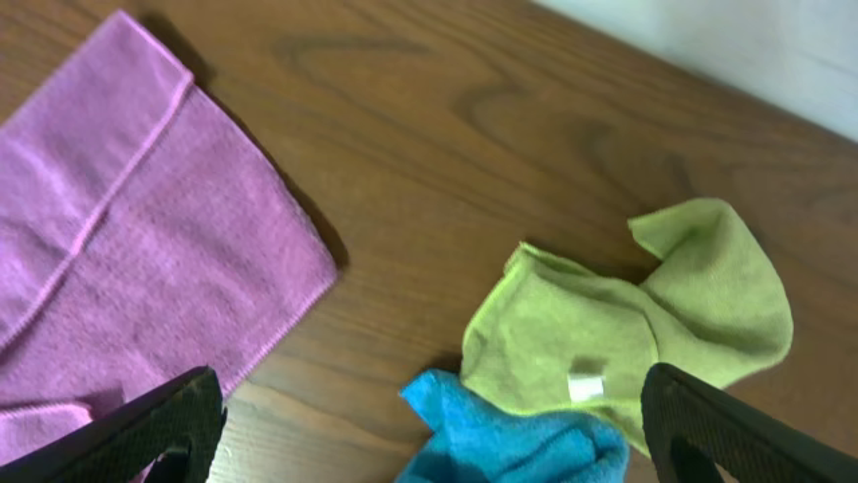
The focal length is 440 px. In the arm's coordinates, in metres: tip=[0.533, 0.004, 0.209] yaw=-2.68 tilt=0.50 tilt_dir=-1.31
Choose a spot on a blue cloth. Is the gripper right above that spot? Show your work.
Blue cloth: at (489, 444)
Where the gripper would land: (392, 307)
Gap right in the picture ≈ 0.065 m
Gap up in the picture ≈ -0.089 m
Picture right, in the arm's axes = (cos(yaw), sin(yaw)) = (cos(-2.68), sin(-2.68)) = (-0.895, -0.445)
Picture up, in the arm's axes = (-sin(yaw), cos(yaw)) = (0.445, -0.895)
Move = gap right × picture right + gap up × picture up = 0.065 × (-0.895, -0.445) + (-0.089) × (0.445, -0.895) = (-0.098, 0.051) m
Goal = tip + move = (0.533, 0.004) + (-0.098, 0.051) = (0.435, 0.055) m
Length of the move = √((-0.098)² + 0.051²) = 0.110 m
Lined up (within 0.02 m)? 0.110 ≥ 0.02, so no
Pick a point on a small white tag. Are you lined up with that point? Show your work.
Small white tag: at (585, 383)
Where the gripper would land: (392, 307)
Gap right in the picture ≈ 0.124 m
Gap up in the picture ≈ -0.046 m
Picture right, in the arm's axes = (cos(yaw), sin(yaw)) = (cos(-2.68), sin(-2.68)) = (-0.895, -0.445)
Picture up, in the arm's axes = (-sin(yaw), cos(yaw)) = (0.445, -0.895)
Move = gap right × picture right + gap up × picture up = 0.124 × (-0.895, -0.445) + (-0.046) × (0.445, -0.895) = (-0.131, -0.014) m
Goal = tip + move = (0.533, 0.004) + (-0.131, -0.014) = (0.402, -0.010) m
Length of the move = √((-0.131)² + (-0.014)²) = 0.132 m
Lined up (within 0.02 m)? 0.132 ≥ 0.02, so no
